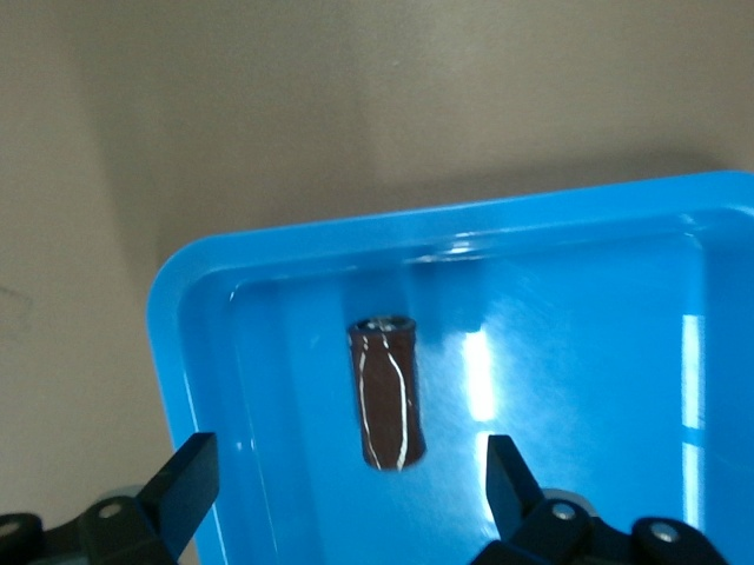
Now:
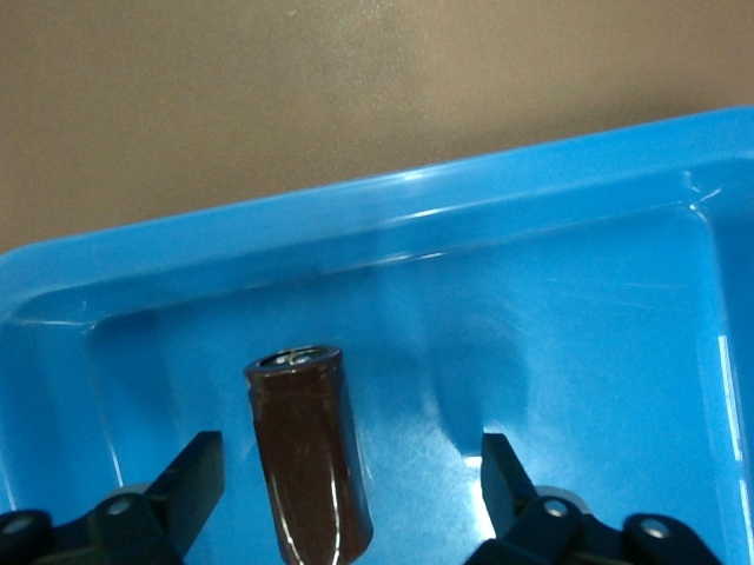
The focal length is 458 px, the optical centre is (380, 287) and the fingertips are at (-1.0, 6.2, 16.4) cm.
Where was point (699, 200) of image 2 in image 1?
[696, 229]
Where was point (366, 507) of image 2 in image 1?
[423, 432]
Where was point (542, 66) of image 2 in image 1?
[576, 120]
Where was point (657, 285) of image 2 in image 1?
[654, 290]
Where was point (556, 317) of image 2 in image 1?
[572, 306]
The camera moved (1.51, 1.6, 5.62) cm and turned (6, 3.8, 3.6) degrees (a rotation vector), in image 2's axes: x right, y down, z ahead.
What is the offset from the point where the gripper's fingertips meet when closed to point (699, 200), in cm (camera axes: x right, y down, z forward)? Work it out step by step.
Same point in image 1: (696, 229)
Lens distortion: small
Without the rotation = (696, 229) rotated by (-6, -3.8, -3.6) degrees = (648, 261)
Parallax in y = 261 - 200 = 61 px
Pixels from centre = 261 - 287 = -26 px
Depth = (focal length · move down - pixels from centre · move ahead) / parallax = (458 · 1.6 - (-26) · 5.62) / 61 = (732.8 - (-146.12)) / 61 = 878.92 / 61 = 14.4 cm
Right of the camera = (x - centre x) · depth / focal length = (699 - 380) · 14.4 / 458 = 10.0 cm
Down from the camera = (y - centre y) · depth / focal length = (200 - 287) · 14.4 / 458 = -2.7 cm
Offset = (right, down, depth) - fingertips = (10.0, -2.7, 14.4) - (-1.0, 6.2, 16.4) = (11.0, -8.9, -2.0) cm
Would the fingertips close on that exact spot? no
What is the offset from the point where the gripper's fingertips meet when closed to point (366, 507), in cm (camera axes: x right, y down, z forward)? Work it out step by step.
Same point in image 1: (423, 432)
Lens distortion: small
Without the rotation = (423, 432) rotated by (-6, -3.8, -3.6) degrees = (404, 484)
Parallax in x = 404 - 366 = 38 px
Pixels from centre = 404 - 380 = 24 px
Depth = (focal length · move right - pixels from centre · move ahead) / parallax = (458 · 1.51 - 24 · 5.62) / 38 = (691.58 - 134.88) / 38 = 556.7 / 38 = 14.7 cm
Right of the camera = (x - centre x) · depth / focal length = (366 - 380) · 14.7 / 458 = -0.4 cm
Down from the camera = (y - centre y) · depth / focal length = (507 - 287) · 14.7 / 458 = 7.1 cm
Offset = (right, down, depth) - fingertips = (-0.4, 7.1, 14.7) - (-1.0, 6.2, 16.4) = (0.6, 0.9, -1.7) cm
Would the fingertips close on that exact spot? yes
